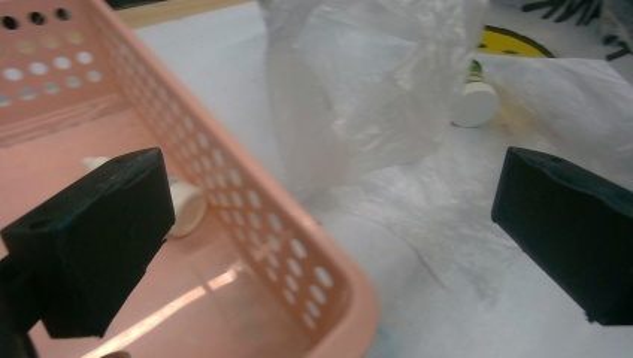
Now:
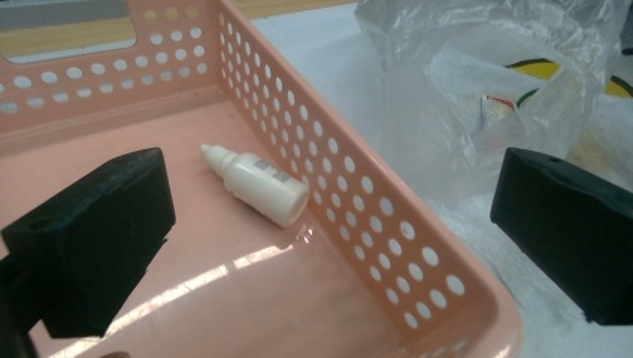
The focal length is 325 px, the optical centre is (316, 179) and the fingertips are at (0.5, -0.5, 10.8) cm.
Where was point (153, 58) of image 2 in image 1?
[28, 70]
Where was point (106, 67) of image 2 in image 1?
out of view
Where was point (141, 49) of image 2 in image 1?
[9, 61]
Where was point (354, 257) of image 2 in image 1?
[252, 258]
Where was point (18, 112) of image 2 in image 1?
out of view
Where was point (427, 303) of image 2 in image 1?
[313, 300]
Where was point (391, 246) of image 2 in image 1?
[272, 243]
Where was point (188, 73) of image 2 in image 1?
[79, 83]
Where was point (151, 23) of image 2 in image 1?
[15, 31]
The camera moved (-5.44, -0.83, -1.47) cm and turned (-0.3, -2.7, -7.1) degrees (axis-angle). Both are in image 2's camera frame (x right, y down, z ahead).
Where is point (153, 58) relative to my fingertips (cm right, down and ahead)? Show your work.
Same point in image 1: (28, 70)
Lens distortion: small
With the camera's turn undone = (28, 70) rotated by (0.3, 2.7, 7.1) degrees = (69, 40)
Disparity in x = 69 - 153 = -84 px
Pixels from centre = 69 - 316 = -247 px
Depth = (focal length * move right - pixels from centre * move ahead) / disparity = (325 * (-5.44) - (-247) * (-1.47)) / (-84) = (-1768 - 363.09) / (-84) = -2131.09 / (-84) = 25.4 cm
Right of the camera ~ -12.9 cm
Down from the camera ~ -9.5 cm
From the fingertips = (right, down, depth) - fingertips = (-12.9, -9.5, 25.4) - (0.5, -0.5, 10.8) = (-13.4, -9.0, 14.6) cm
Between the fingers? no
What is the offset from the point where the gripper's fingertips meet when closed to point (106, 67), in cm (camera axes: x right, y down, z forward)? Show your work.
Same point in image 1: out of view, so can't triangulate
Estimated depth ~ 23.7 cm
Right of the camera ~ -15.5 cm
Down from the camera ~ -8.2 cm
From the fingertips = (right, down, depth) - fingertips = (-15.5, -8.2, 23.7) - (0.5, -0.5, 10.8) = (-16.0, -7.7, 12.9) cm
Between the fingers? no
